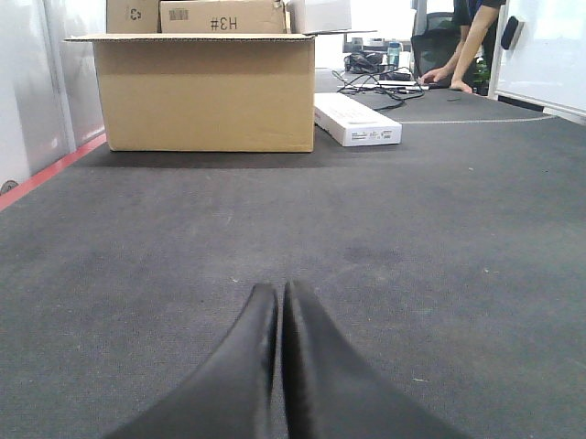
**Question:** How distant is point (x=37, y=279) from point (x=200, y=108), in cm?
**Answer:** About 55.0 centimetres.

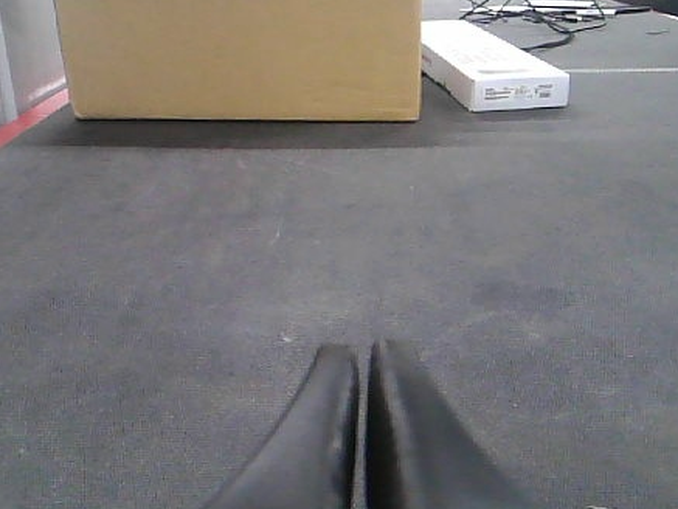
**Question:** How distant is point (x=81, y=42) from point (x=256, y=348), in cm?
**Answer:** About 63.2 centimetres.

